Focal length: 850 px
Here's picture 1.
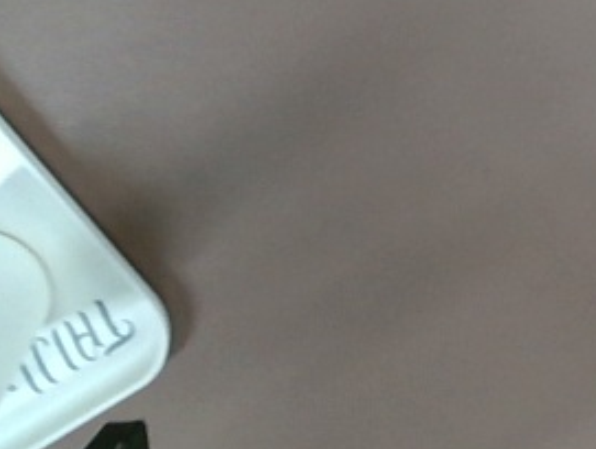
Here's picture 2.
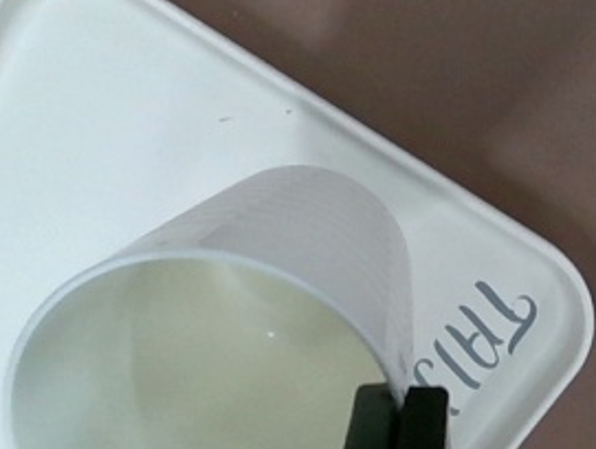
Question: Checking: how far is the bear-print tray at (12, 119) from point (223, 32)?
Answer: 7.6cm

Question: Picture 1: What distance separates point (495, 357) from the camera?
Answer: Around 40.0cm.

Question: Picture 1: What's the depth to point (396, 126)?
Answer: It's roughly 36.0cm from the lens.

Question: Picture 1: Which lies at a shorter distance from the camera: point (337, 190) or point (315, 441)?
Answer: Point (337, 190) is the nearer one.

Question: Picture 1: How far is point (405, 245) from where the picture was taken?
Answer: It's roughly 38.2cm from the lens.

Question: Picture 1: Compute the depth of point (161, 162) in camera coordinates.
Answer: About 38.3cm.

